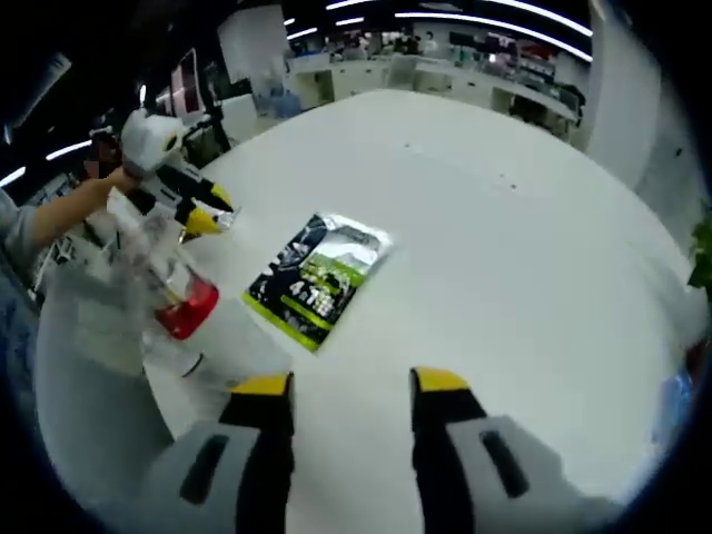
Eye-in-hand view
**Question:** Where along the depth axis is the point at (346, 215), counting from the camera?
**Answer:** Around 31.0 centimetres.

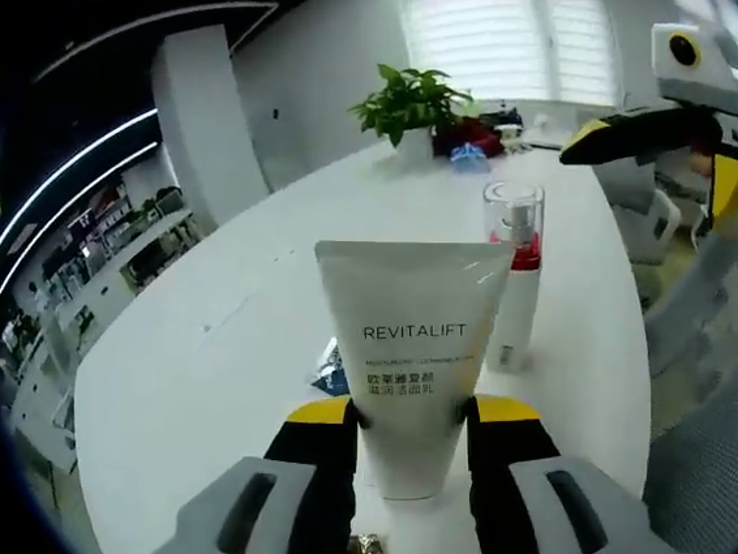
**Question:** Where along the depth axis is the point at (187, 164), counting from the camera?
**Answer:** Around 205.2 centimetres.

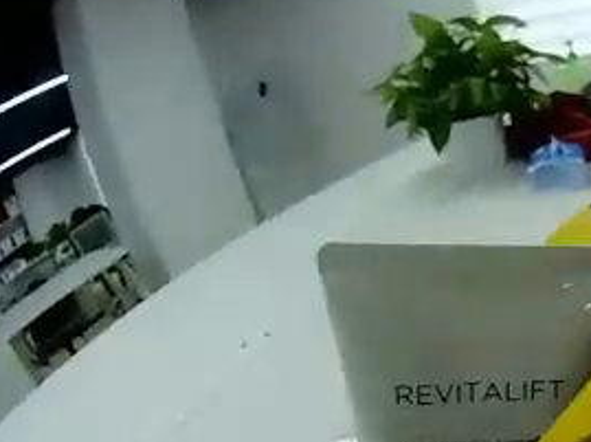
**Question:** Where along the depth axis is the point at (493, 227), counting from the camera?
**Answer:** Around 63.4 centimetres.

